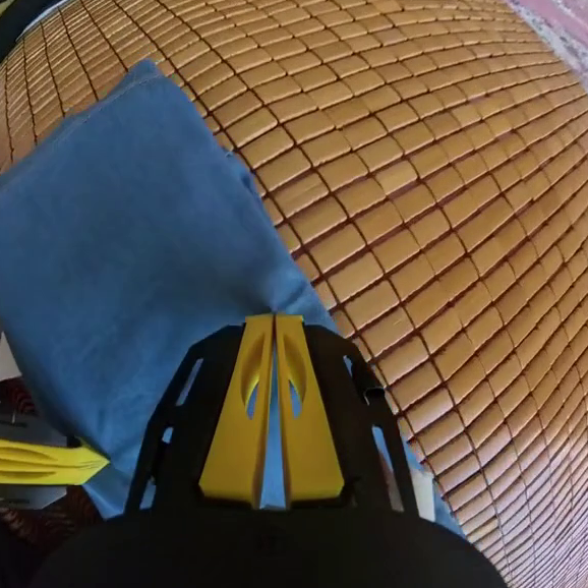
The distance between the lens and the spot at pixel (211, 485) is 5 cm.
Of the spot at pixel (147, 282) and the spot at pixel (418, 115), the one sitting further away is the spot at pixel (418, 115).
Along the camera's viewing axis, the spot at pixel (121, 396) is 18 cm out.
